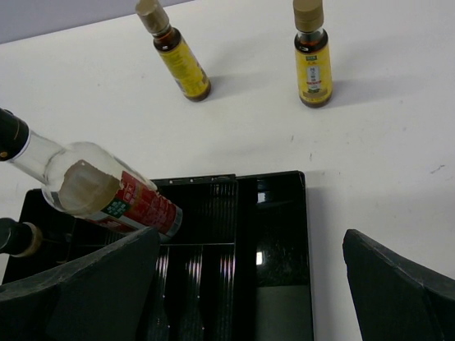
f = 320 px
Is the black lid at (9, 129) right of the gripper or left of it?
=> Left for the black lid at (9, 129).
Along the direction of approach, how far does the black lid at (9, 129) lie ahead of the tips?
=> Around 3.0 inches to go.
